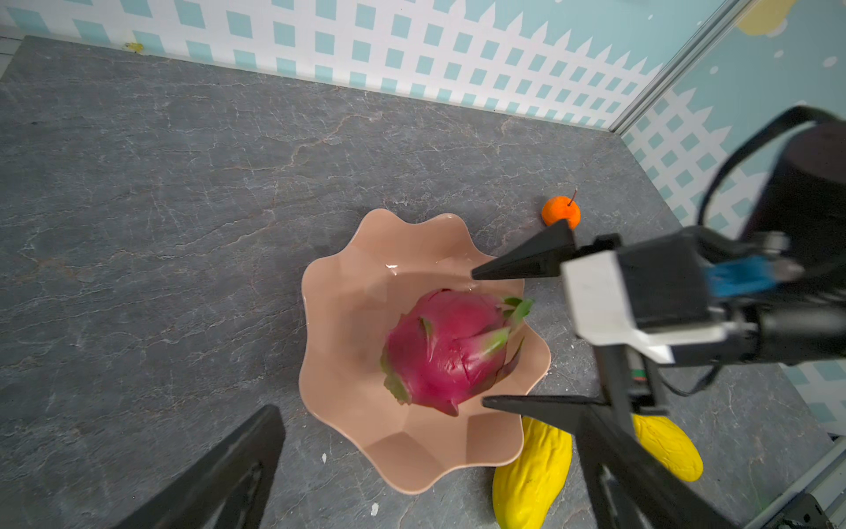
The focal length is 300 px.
Question: What distance is the dragon fruit from the robot's fingertips?
A) 12 centimeters B) 4 centimeters C) 7 centimeters
Answer: A) 12 centimeters

Question: If the gripper were to line up with the bowl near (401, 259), would it shift left or right?
A) left B) right
Answer: A) left

Question: how far do the fingers have to go forward to get to the bowl
A) 56 centimeters B) 38 centimeters C) 25 centimeters
Answer: C) 25 centimeters

